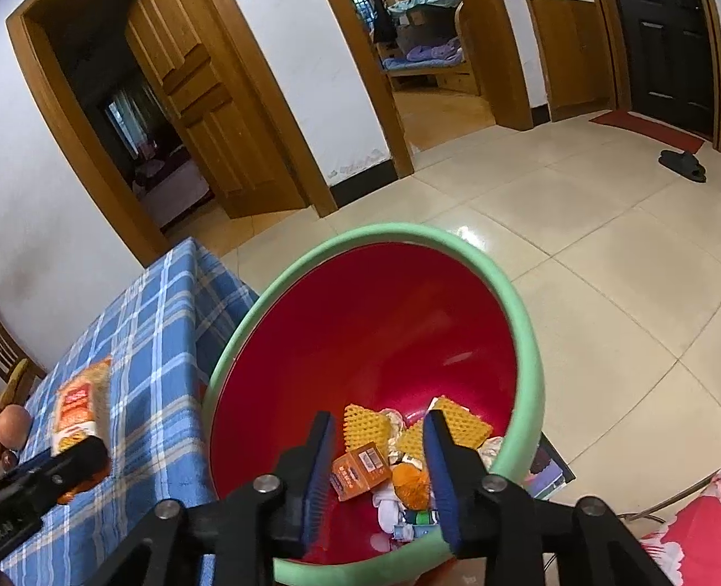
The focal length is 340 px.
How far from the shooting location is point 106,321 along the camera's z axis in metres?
0.387

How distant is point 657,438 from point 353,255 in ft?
2.307

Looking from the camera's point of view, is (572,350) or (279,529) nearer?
(279,529)

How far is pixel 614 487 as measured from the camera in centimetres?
42.5

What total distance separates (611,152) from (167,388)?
6.371ft

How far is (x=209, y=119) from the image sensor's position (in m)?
1.640

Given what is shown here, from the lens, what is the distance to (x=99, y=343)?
347 millimetres

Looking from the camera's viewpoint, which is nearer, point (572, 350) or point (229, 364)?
point (229, 364)

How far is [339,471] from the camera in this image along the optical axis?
0.313 meters

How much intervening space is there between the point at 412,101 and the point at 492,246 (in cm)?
278.0

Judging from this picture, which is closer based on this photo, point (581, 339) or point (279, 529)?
point (279, 529)

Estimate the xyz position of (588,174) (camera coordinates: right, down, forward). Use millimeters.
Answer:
(983, -557, 1190)

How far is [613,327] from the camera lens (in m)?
0.672

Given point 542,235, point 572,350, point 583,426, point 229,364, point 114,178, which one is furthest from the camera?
point 114,178

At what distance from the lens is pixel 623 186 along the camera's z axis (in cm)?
105.6

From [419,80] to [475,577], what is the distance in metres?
4.696

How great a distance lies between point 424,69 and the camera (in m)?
3.285

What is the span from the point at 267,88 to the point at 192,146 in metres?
0.959

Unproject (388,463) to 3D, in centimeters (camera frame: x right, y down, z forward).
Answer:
(3.0, 18.8, 34.1)

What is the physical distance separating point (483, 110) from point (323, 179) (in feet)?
5.190

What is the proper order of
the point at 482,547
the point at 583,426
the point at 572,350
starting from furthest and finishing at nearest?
the point at 572,350, the point at 583,426, the point at 482,547

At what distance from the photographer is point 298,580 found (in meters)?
0.112

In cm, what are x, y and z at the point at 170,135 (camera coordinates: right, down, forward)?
(-247.3, -213.4, 360.0)
